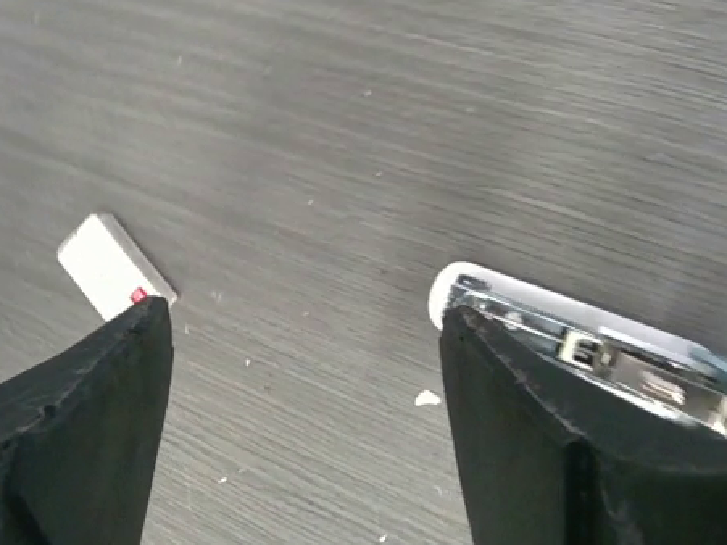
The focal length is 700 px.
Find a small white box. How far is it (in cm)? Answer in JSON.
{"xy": [102, 258], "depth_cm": 32.8}
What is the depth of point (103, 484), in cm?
10.4
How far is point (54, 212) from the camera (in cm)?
35.7
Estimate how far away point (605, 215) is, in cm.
26.4
